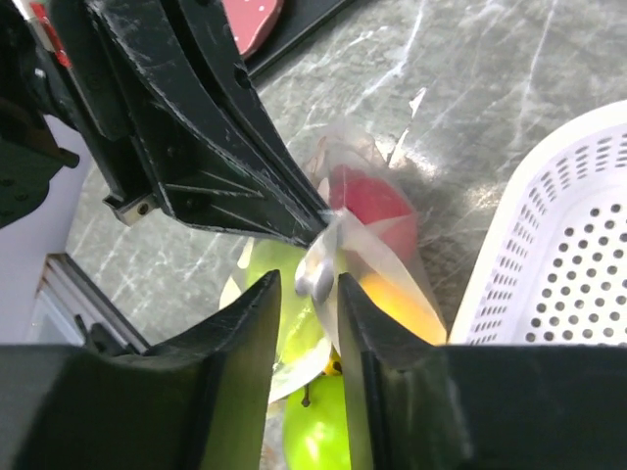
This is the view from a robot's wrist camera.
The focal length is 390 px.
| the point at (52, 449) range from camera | 0.031 m |
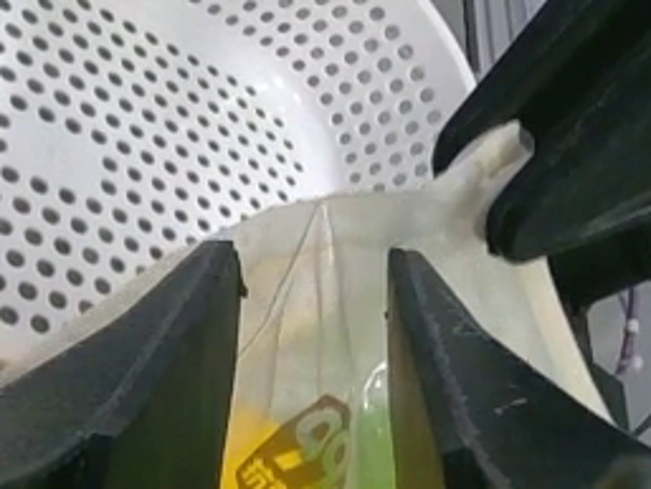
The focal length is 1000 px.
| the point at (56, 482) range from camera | 0.065 m |
